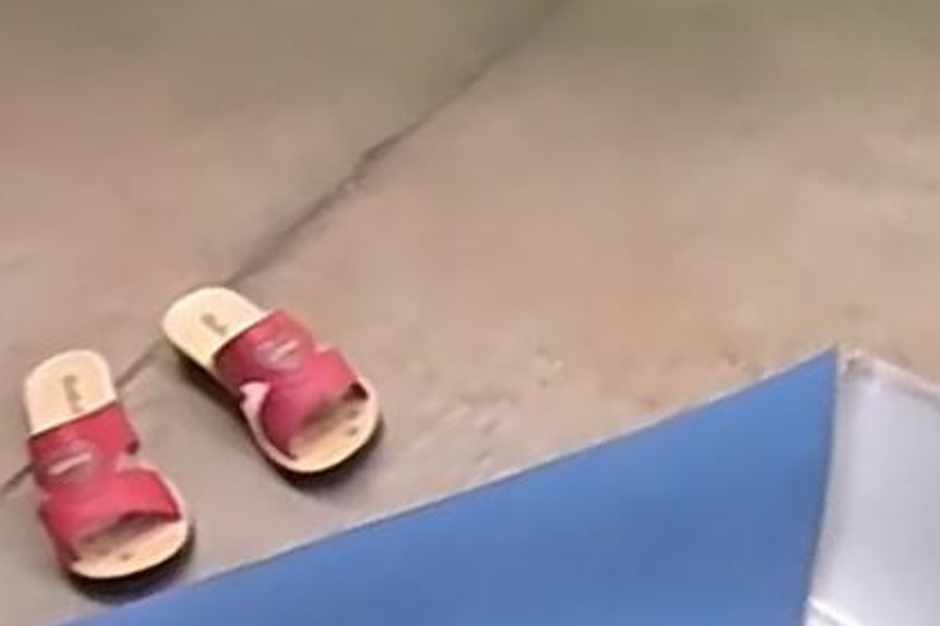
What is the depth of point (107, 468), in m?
1.040
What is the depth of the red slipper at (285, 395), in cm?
112.0
